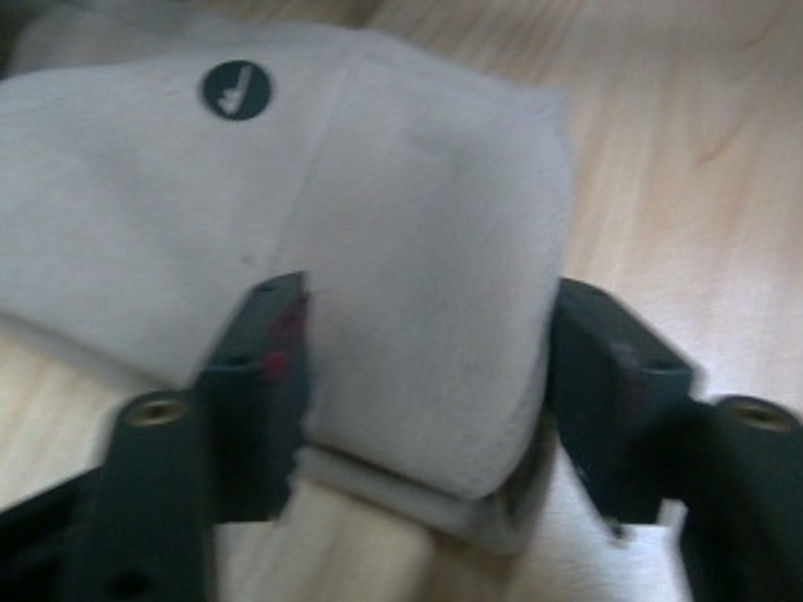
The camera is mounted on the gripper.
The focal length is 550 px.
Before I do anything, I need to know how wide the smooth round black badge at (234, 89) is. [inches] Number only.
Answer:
0.6
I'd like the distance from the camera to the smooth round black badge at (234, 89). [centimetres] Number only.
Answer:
11.9
